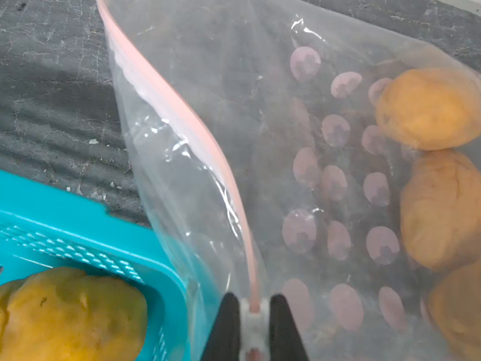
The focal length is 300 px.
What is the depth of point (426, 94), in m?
0.239
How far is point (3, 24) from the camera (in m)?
0.259
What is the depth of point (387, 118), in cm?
26.8
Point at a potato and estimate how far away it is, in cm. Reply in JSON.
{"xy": [448, 200], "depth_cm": 22.9}
